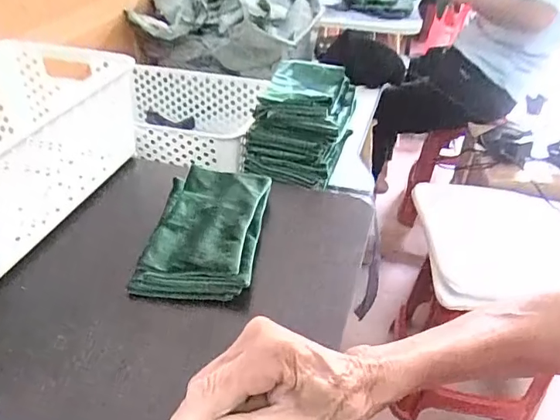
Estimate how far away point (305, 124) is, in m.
0.617
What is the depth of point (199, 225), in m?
0.459
